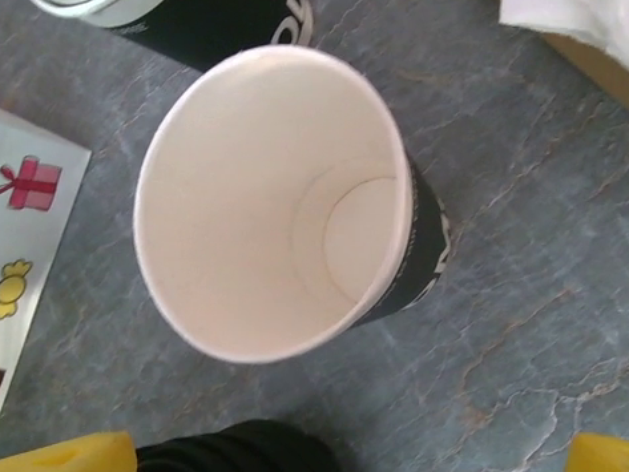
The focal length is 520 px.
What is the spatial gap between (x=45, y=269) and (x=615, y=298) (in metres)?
0.33

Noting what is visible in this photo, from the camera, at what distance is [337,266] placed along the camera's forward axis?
0.795 feet

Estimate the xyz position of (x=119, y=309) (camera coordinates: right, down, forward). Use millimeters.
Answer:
(-116, 44, 316)

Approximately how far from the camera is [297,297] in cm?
20.1

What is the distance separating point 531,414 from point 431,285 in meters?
0.07

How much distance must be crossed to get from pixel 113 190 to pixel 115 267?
4.8cm

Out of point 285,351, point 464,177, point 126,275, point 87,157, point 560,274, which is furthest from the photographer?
point 87,157

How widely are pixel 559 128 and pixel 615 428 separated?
123mm

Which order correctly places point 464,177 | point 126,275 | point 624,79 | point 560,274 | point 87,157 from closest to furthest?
point 624,79 → point 560,274 → point 464,177 → point 126,275 → point 87,157

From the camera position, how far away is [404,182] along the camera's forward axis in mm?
124

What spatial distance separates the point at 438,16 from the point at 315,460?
20.5 centimetres

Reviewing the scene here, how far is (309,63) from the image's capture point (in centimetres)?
14.5

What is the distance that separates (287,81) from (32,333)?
0.928 feet

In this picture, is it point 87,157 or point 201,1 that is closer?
point 201,1

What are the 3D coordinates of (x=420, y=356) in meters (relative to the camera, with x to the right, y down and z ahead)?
(0.048, 0.054, 0.228)

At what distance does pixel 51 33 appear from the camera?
376 mm

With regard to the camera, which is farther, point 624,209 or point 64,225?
point 64,225

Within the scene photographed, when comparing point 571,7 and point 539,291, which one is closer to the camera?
point 571,7

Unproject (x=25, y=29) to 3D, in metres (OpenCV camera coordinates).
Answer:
(-0.204, -0.146, 0.389)

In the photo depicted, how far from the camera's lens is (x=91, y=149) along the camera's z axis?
343 mm

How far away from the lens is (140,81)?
330mm

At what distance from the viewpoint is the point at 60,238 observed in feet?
1.14

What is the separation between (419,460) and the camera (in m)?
0.22
